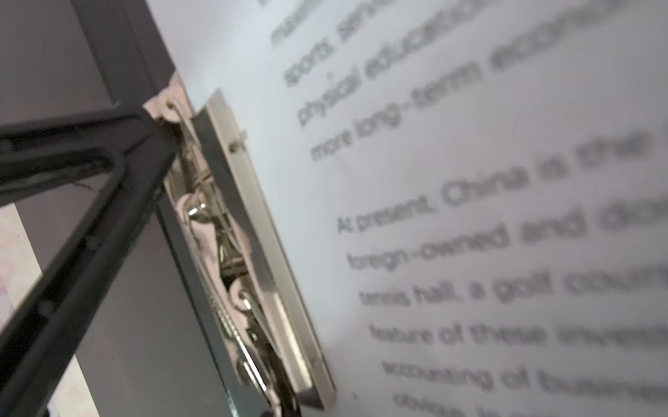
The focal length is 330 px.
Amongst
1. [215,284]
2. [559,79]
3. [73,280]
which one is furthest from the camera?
[215,284]

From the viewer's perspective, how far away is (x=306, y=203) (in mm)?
63

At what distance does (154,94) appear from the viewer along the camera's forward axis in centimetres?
8.3

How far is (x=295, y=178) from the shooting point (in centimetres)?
6.3

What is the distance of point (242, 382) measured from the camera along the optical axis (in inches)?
3.96

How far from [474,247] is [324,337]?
0.120ft

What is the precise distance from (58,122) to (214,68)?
0.139 feet

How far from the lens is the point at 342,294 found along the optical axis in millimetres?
64

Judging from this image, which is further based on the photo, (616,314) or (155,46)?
(155,46)

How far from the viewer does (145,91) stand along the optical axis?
8.5 centimetres

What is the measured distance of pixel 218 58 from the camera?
6.5cm

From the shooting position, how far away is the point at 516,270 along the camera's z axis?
0.046m

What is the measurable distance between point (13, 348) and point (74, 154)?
42mm

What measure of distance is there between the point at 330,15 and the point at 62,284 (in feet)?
0.243

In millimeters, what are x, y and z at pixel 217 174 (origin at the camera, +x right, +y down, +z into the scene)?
(-29, -7, 77)

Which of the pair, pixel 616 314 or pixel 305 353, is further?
pixel 305 353

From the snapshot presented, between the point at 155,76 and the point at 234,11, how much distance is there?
0.035m

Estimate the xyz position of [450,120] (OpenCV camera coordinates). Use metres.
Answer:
(0.014, -0.010, 0.047)

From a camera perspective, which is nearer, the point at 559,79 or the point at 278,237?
the point at 559,79

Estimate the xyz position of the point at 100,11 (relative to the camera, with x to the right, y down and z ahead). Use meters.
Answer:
(-0.064, -0.050, 0.086)

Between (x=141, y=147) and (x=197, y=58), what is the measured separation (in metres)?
0.027

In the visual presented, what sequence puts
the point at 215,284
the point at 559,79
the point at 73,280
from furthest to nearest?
the point at 215,284 > the point at 73,280 > the point at 559,79

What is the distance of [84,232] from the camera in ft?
0.223
